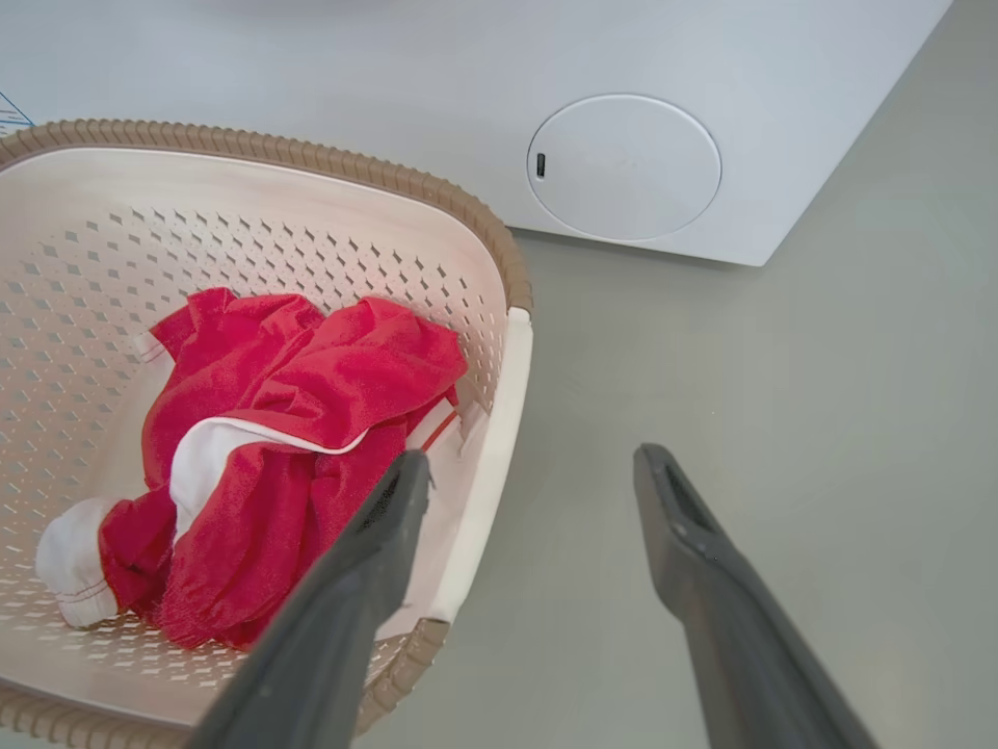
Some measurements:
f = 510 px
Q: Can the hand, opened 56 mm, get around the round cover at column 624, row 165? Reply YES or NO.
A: NO
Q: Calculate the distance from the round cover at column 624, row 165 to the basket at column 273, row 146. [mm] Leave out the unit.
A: 176
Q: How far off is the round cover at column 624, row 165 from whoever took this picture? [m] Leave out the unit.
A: 0.280
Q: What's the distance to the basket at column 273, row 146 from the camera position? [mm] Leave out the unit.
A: 226
